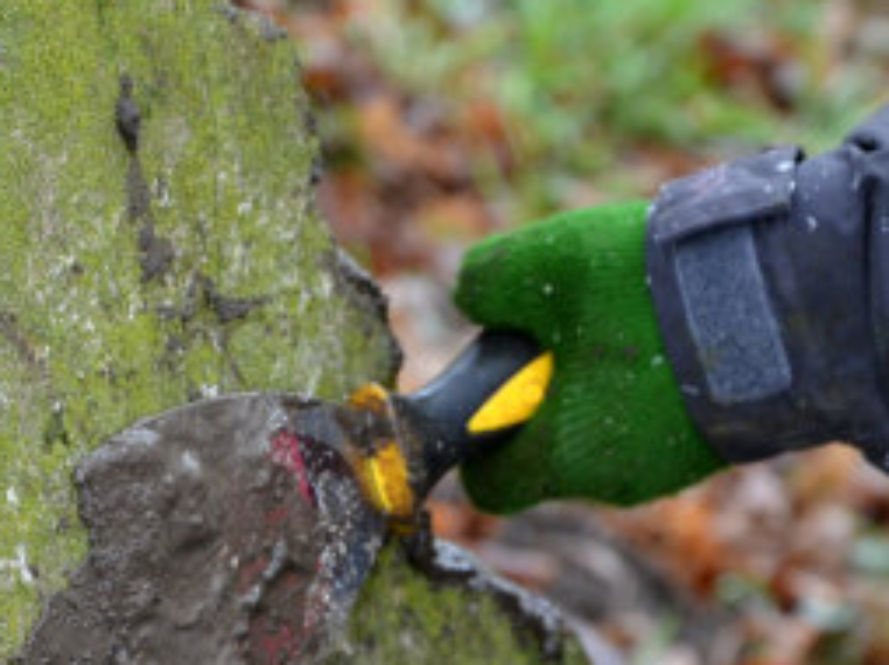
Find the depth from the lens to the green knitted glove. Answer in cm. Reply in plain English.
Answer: The camera is separated from the green knitted glove by 103.4 centimeters.
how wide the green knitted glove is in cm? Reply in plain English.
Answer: Side to side, the width of the green knitted glove is about 10.8 centimeters.
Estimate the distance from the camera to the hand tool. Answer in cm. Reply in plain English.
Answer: The camera depth at the hand tool is 95.3 centimeters.
